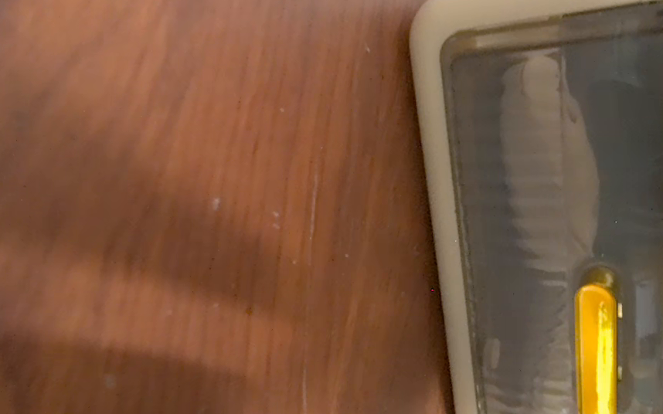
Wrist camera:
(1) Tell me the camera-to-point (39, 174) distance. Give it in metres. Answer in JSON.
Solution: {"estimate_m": 0.078}
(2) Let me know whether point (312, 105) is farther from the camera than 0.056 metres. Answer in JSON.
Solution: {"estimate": true}
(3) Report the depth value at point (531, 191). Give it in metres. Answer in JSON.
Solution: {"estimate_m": 0.145}
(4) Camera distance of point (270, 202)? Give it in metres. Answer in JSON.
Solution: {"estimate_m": 0.115}
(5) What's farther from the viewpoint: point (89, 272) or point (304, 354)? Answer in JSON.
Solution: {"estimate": "point (304, 354)"}
